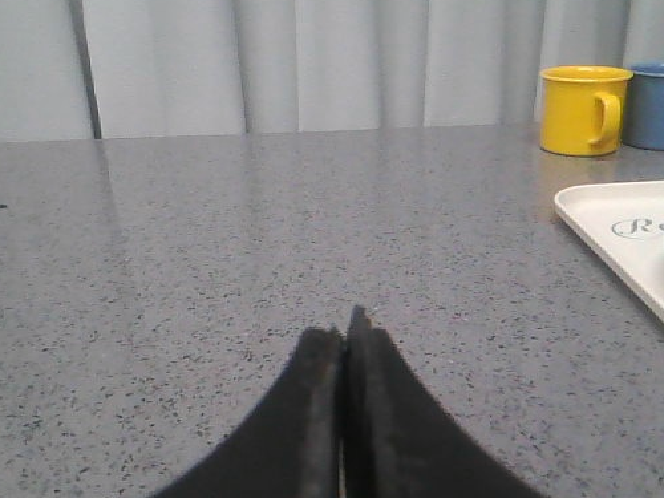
lens-to-pixel 56,380 distance (inches)	11.3
point-to-point distance pixel 56,380–pixel 60,388 (inches)	0.3
pixel 507,360 vs pixel 27,243 nearer	pixel 507,360
pixel 60,388 depth (inches)	11.0
